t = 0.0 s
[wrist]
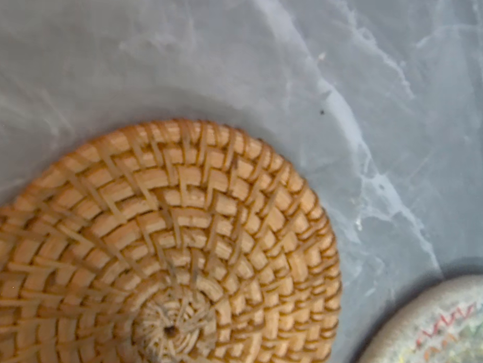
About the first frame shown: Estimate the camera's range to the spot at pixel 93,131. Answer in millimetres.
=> 80
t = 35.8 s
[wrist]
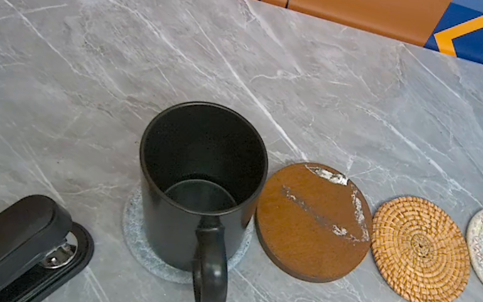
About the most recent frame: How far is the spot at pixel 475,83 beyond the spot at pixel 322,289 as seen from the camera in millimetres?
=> 181
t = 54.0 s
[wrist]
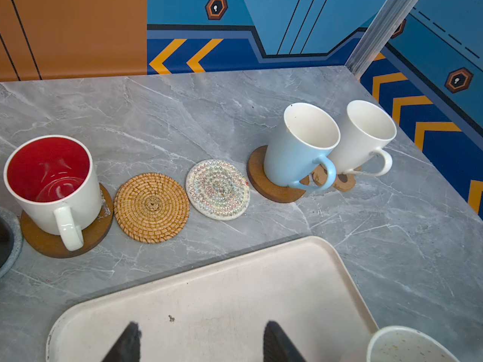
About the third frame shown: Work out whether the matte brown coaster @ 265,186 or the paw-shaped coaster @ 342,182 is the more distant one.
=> paw-shaped coaster
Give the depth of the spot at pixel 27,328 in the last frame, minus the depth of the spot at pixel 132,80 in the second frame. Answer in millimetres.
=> -208
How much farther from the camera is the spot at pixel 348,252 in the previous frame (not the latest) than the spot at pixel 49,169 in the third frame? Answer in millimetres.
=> 83
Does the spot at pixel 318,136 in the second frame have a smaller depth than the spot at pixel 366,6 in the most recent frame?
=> Yes.
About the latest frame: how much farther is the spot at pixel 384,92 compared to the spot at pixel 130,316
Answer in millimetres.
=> 487
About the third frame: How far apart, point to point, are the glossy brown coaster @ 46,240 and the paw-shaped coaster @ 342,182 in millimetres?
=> 474
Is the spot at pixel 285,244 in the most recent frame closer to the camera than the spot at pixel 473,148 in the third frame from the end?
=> No.
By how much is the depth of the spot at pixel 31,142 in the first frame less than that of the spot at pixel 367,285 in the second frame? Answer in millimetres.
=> 282
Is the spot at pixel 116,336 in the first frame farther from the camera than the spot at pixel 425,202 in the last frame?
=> No.
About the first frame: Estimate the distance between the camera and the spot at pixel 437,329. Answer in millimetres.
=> 140
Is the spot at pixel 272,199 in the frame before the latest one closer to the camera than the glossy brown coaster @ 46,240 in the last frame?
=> No.
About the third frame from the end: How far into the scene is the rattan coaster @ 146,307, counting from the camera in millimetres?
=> 87
